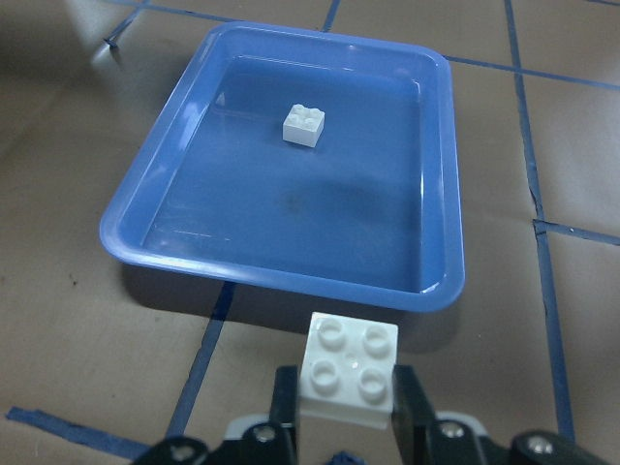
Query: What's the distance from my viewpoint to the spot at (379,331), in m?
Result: 0.160
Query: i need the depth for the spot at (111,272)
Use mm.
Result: 336
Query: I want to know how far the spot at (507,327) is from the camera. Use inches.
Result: 12.9
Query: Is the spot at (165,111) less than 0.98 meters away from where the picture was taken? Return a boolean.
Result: True
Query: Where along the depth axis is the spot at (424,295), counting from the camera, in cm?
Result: 30.2
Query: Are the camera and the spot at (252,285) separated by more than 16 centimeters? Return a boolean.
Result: True
